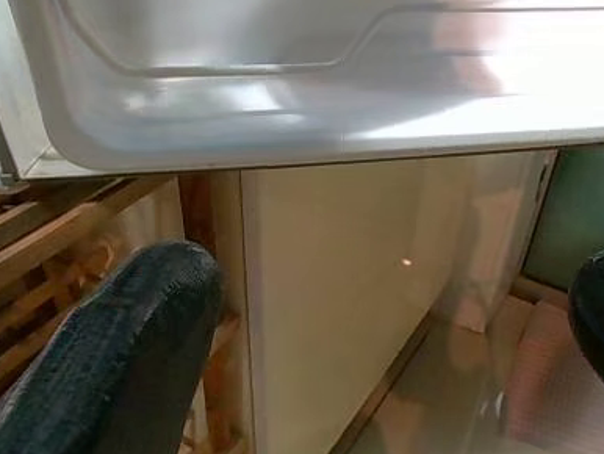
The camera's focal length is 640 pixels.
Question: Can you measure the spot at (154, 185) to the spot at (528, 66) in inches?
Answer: Approximately 9.5 inches.

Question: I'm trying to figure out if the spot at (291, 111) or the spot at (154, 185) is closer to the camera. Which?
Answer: I'd say the spot at (291, 111).

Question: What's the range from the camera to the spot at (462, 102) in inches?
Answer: Maybe 10.7 inches.

